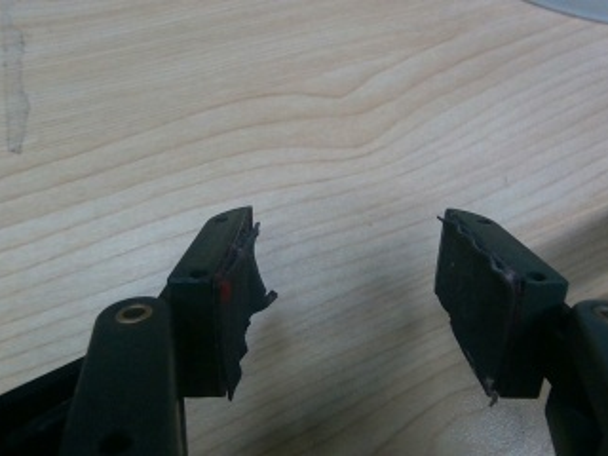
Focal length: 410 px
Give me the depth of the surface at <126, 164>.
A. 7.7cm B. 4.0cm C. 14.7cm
C
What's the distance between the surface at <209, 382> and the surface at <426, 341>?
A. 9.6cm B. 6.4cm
B
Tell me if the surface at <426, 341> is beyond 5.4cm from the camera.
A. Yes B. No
A
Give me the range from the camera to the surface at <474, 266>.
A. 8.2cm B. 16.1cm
A
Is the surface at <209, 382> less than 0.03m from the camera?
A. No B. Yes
A
